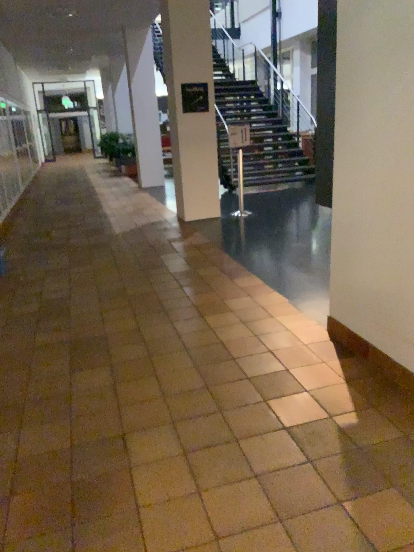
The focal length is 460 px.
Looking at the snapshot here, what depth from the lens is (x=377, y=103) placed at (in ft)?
7.84

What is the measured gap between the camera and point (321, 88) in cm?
291

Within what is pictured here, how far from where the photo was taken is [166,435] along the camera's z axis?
2252 millimetres

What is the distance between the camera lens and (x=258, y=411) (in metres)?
2.38

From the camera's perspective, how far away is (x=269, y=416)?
92.0 inches

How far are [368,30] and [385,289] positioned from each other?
1.36 metres

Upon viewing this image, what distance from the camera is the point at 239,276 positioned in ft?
14.7

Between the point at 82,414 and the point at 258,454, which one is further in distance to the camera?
the point at 82,414

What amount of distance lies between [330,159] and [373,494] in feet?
6.32

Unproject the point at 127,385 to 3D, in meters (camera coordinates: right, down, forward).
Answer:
(-0.46, 0.68, 2.70)

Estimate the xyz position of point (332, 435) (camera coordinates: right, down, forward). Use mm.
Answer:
(589, 774, 2160)

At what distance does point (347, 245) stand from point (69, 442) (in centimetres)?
195

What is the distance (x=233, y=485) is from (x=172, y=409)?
24.8 inches

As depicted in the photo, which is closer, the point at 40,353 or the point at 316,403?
the point at 316,403

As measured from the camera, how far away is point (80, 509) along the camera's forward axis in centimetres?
185

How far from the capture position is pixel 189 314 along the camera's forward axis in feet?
11.9

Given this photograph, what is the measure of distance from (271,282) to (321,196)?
1315 millimetres

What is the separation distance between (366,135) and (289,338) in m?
1.39

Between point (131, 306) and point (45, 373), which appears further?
point (131, 306)

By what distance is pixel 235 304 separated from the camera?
3805 millimetres

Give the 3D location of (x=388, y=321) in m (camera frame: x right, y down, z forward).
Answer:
(1.01, 0.29, 2.57)

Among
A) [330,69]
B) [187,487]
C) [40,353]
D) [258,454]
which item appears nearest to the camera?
[187,487]

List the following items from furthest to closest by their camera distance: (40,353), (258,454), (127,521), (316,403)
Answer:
1. (40,353)
2. (316,403)
3. (258,454)
4. (127,521)
